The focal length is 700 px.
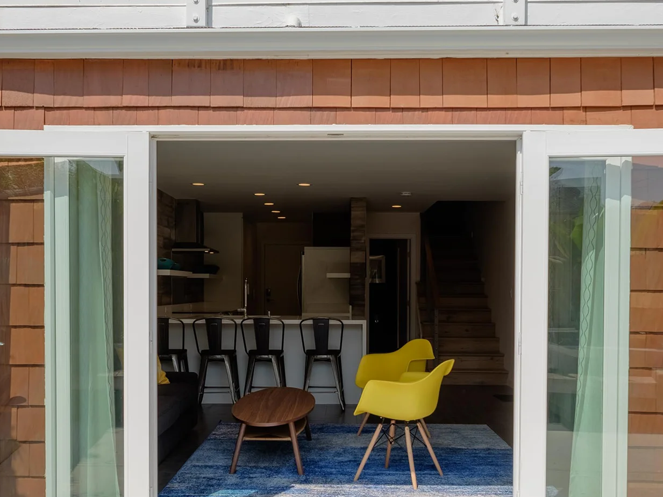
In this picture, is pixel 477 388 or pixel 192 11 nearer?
pixel 192 11

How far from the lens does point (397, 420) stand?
4265 mm

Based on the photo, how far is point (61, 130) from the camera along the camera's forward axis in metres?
3.07

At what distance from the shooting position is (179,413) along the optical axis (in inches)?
196

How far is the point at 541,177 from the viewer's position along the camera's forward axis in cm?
298

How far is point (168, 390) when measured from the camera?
204 inches

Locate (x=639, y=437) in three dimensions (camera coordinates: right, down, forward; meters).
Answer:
(1.30, 0.80, 2.92)

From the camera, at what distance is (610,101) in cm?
311

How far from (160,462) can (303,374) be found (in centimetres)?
280

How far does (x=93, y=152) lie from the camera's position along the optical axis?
303cm

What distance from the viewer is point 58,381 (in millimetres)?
3016

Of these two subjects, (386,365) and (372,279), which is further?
(372,279)

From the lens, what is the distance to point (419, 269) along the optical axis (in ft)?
34.5

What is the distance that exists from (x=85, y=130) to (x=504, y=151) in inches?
129

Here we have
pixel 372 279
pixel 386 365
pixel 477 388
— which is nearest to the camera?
pixel 386 365

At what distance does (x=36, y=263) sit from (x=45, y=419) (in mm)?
678

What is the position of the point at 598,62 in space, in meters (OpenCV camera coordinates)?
(1.15, -0.80, 3.12)

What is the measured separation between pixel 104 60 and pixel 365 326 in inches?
179

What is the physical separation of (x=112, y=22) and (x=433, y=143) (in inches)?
96.4

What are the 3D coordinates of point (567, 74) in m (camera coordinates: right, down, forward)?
(1.02, -0.74, 3.12)

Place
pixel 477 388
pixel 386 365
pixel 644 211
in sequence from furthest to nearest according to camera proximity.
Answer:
pixel 477 388 → pixel 386 365 → pixel 644 211

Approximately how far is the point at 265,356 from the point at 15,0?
4.30m

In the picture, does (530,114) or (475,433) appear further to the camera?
(475,433)
